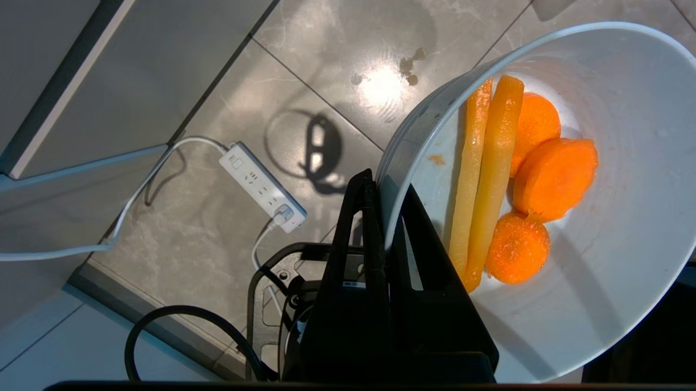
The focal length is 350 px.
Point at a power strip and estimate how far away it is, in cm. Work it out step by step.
Location: (240, 163)
Opposite edges: (228, 151), (299, 225)
Size in pixels = sqrt((299 - 228)^2 + (225 - 151)^2) = 103 px
Actual size ≈ 20.8 cm
Distance from the camera = focal length * actual size / size in pixels = 350 * 20.8 / 103 = 70.7 cm
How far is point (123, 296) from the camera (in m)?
0.816
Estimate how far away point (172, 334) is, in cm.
84.7
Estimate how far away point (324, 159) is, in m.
0.750
